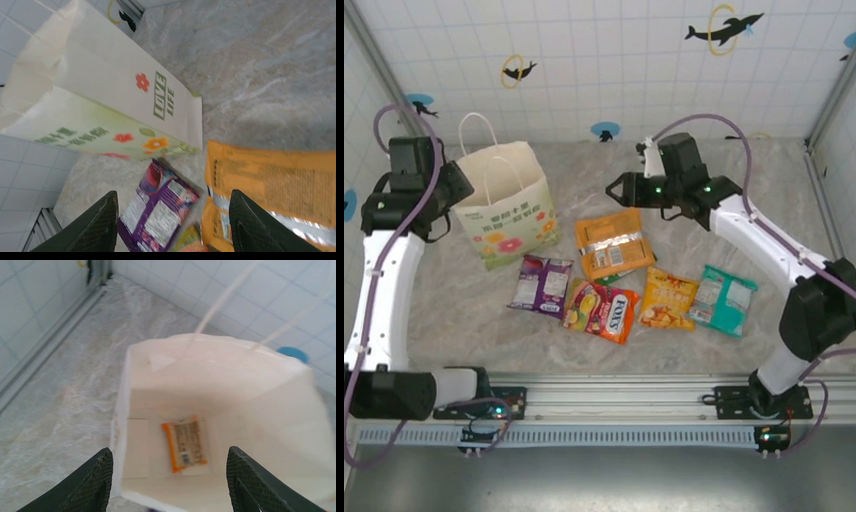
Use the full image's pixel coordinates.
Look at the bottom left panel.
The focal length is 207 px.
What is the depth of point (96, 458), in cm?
8.0
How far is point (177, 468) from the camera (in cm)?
39.6
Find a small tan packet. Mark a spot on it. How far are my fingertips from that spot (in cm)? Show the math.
Where the fingertips would meet: at (170, 458), depth ≈ 9.6 cm
Small tan packet: at (184, 444), depth ≈ 41.7 cm
Ahead = object depth - fingertip depth = 41.7 - 9.6 = 32.1 cm
Right of the fingertips ≈ 3.3 cm
Down from the fingertips ≈ 8.2 cm
Total distance = √(ahead² + right² + down²) = √(32.1² + 3.3² + 8.2²) = 33.3 cm
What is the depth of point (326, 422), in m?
0.199
